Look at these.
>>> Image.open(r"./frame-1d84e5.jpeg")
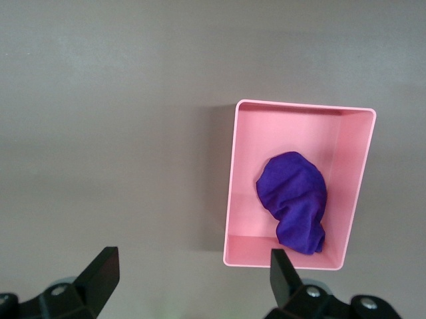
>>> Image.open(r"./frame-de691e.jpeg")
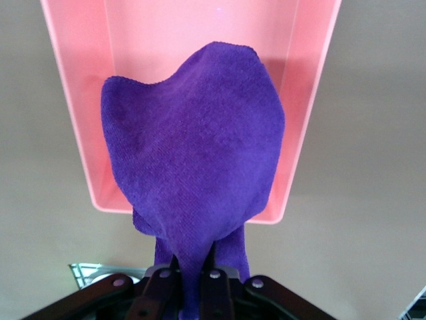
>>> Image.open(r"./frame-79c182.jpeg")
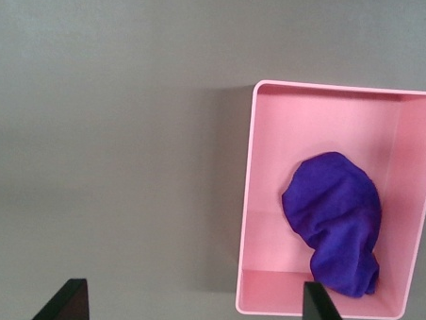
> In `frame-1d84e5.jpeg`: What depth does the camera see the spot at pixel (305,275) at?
0.632 metres
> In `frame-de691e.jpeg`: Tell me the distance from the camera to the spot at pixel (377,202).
0.432 metres
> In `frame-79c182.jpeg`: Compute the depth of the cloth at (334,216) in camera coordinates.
0.549 metres
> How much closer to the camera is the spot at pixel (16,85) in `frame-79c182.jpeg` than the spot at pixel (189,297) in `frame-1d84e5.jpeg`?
0.112 metres
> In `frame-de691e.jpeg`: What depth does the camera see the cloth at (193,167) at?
0.149 metres
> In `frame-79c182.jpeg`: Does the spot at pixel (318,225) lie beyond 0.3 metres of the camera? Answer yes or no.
yes
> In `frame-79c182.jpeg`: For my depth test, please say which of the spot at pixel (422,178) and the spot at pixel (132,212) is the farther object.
the spot at pixel (132,212)
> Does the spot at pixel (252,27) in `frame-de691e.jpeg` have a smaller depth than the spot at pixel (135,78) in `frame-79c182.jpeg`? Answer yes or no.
yes
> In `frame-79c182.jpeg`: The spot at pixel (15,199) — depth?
0.575 metres
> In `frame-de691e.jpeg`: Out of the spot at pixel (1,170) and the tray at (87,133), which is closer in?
the tray at (87,133)
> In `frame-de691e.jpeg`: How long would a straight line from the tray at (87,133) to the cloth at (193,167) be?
0.194 metres
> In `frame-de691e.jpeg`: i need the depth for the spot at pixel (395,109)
0.345 metres
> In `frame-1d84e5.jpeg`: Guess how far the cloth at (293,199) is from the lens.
0.548 metres
